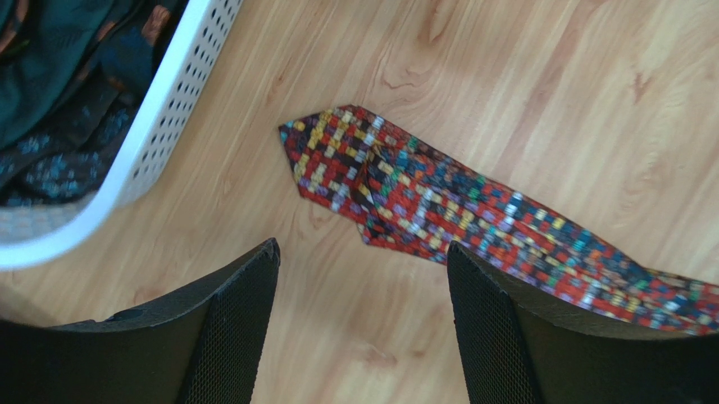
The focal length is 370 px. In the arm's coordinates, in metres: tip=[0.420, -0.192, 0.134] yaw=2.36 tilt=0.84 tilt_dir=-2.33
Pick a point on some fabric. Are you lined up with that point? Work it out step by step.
Fabric: pixel (420, 203)
Where the gripper would land if lowered vertically: (367, 225)
Error right in the image ~ 0.036 m
Error up in the image ~ 0.016 m
Image right, in the arm's axes = (cos(yaw), sin(yaw)) = (cos(2.36), sin(2.36)) = (-0.710, 0.704)
Image up, in the arm's axes = (-sin(yaw), cos(yaw)) = (-0.704, -0.710)
Move = error right * image right + error up * image up = 0.036 * (-0.710, 0.704) + 0.016 * (-0.704, -0.710) = (-0.037, 0.014) m
Target = tip + move = (0.420, -0.192) + (-0.037, 0.014) = (0.383, -0.178) m
Length of the move = sqrt((-0.037)**2 + 0.014**2) = 0.040 m
Lined up (within 0.02 m)? 0.040 >= 0.02, so no
